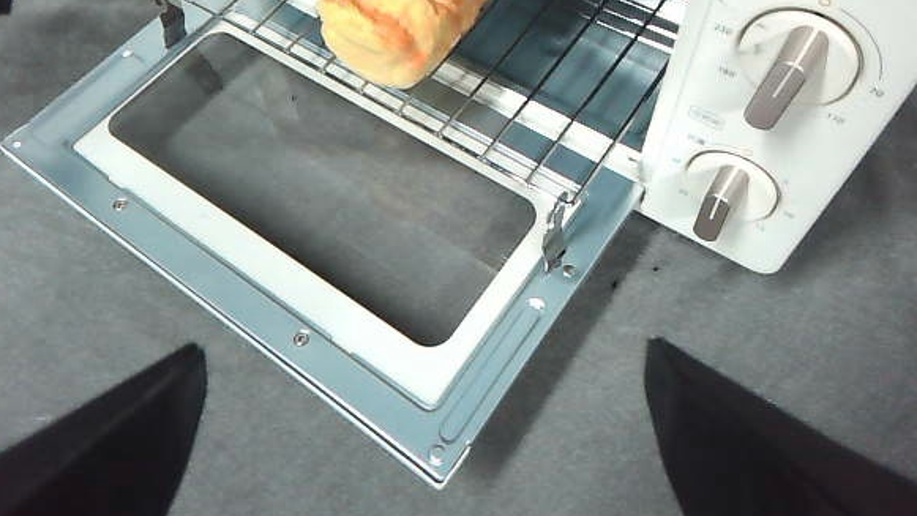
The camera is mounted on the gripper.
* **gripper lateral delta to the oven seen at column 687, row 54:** 9.3 cm to the right
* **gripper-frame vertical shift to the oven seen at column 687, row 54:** 2.6 cm up
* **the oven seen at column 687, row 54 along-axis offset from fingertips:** 15.2 cm
